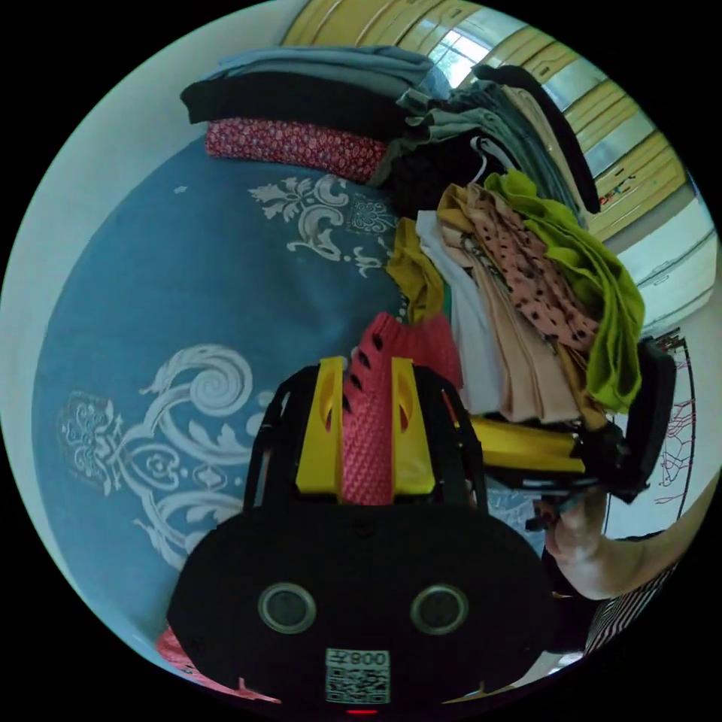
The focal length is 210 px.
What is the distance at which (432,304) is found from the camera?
1.070 ft

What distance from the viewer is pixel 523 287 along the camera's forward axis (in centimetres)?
21.5

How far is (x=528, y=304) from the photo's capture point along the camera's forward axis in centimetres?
20.7

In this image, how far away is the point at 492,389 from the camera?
24.4 cm

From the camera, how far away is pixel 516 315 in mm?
234

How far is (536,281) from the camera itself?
209 mm

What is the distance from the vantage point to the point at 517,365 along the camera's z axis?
0.735ft

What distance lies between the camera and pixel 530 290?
210 mm

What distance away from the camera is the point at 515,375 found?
0.222m
